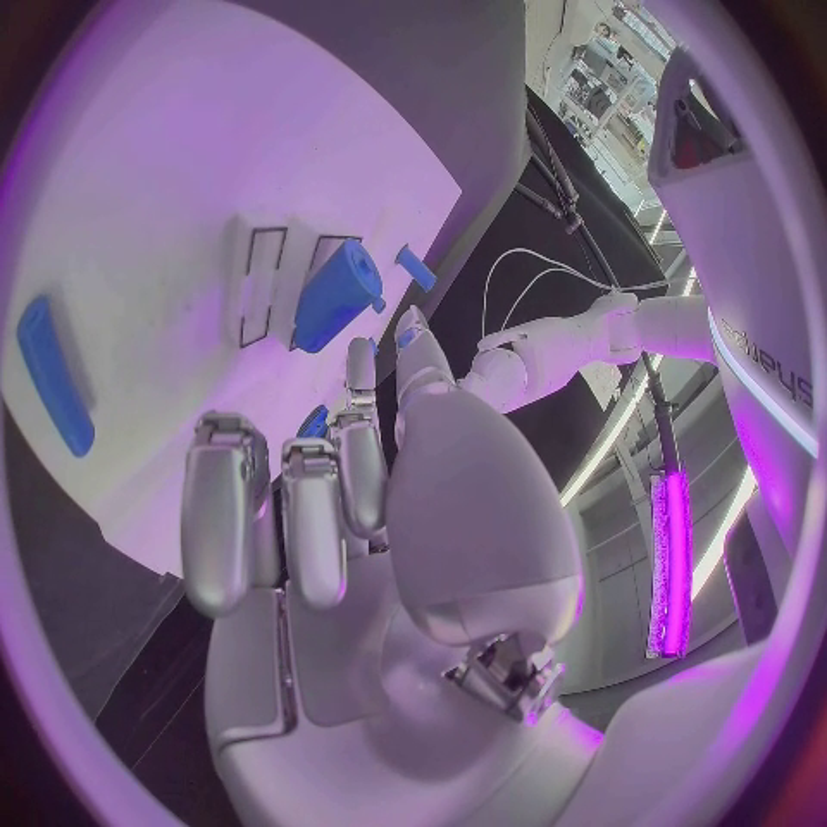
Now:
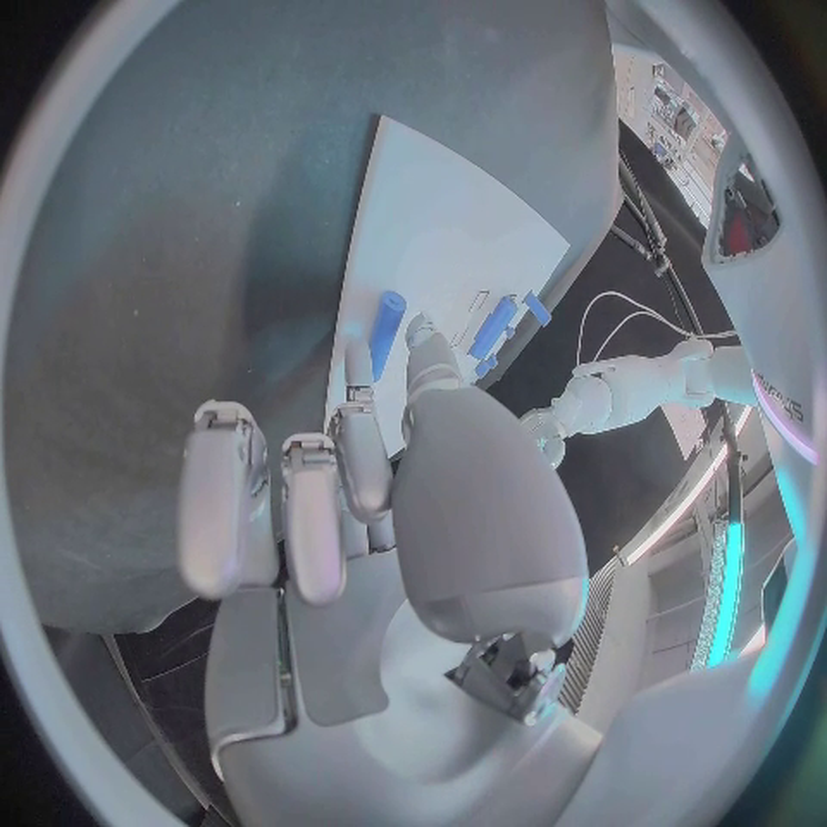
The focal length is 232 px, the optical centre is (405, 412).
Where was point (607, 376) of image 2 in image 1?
[518, 345]
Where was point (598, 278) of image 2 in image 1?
[503, 239]
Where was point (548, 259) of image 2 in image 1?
[429, 201]
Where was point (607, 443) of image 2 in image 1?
[523, 407]
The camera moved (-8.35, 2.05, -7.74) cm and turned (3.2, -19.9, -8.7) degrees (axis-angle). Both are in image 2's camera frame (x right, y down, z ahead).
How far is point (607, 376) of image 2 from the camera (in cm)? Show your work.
In image 1: (518, 345)
Lens distortion: too large to triangulate
Depth ≈ 34.6 cm
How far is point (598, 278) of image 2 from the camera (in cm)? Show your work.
In image 1: (503, 239)
Lens distortion: too large to triangulate
Depth ≈ 54.2 cm
